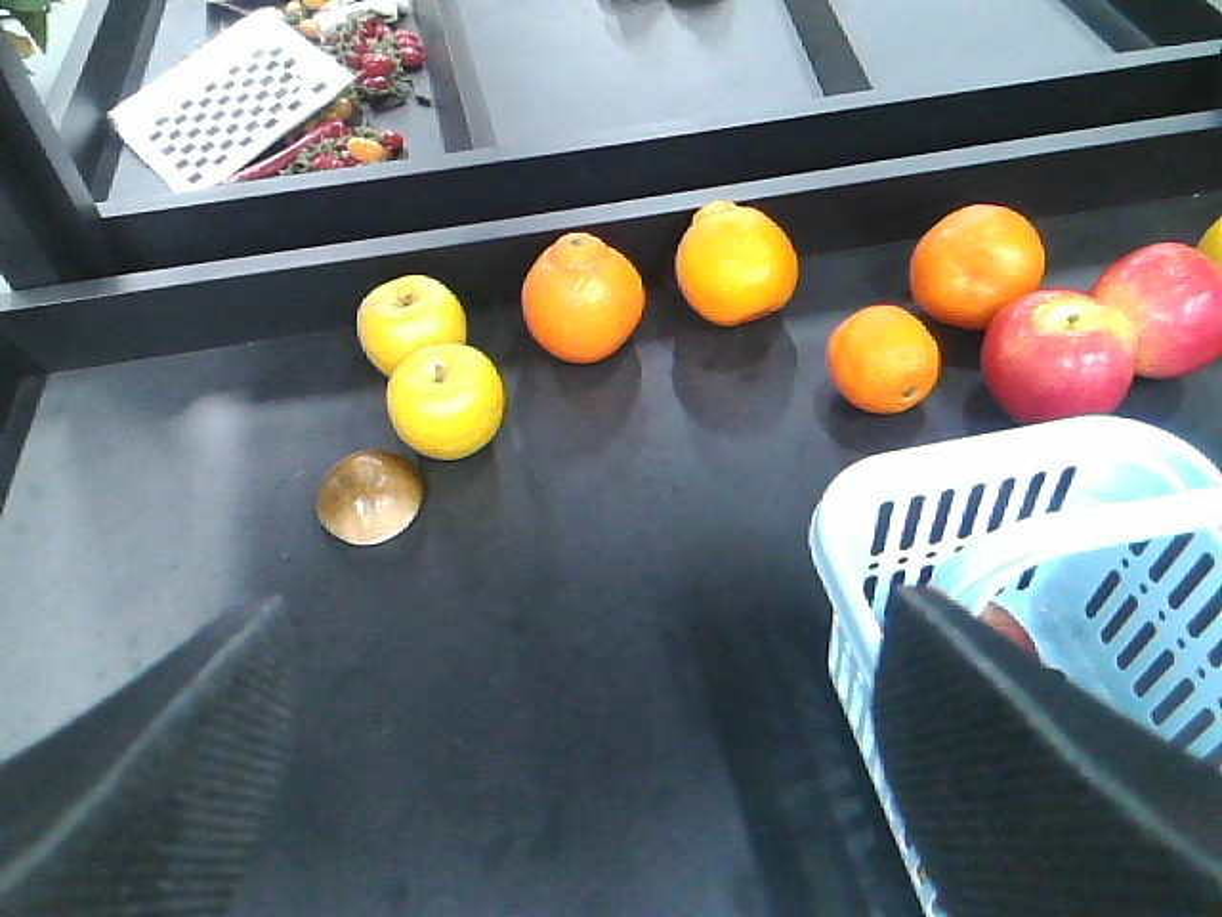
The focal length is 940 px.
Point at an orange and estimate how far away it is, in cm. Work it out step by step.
Location: (736, 258)
Edge pixels: (691, 222), (777, 309)
Apparent size = sqrt((777 - 691)**2 + (309 - 222)**2) = 122 px
Real size ~ 9.2 cm
Distance = focal length * real size / apparent size = 940 * 9.2 / 122 = 70.9 cm
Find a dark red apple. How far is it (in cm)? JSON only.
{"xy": [1058, 354], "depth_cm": 60.7}
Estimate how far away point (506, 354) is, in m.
0.746
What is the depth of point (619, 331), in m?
0.702
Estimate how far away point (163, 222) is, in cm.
79.3
